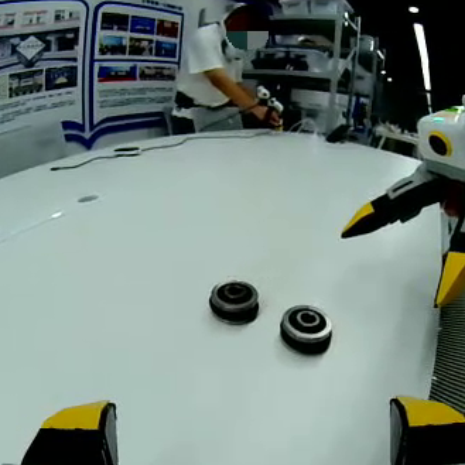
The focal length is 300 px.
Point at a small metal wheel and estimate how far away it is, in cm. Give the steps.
Pixel: (305, 328)
Edges: (280, 330), (331, 330)
Span in pixels = 331 − 280 = 51 px
True span ≈ 4.1 cm
Distance = focal length × true span ÷ span in pixels = 300 × 4.1 ÷ 51 = 24.1 cm
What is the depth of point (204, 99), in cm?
144.7
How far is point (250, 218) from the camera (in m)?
0.457
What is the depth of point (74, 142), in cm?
190.1
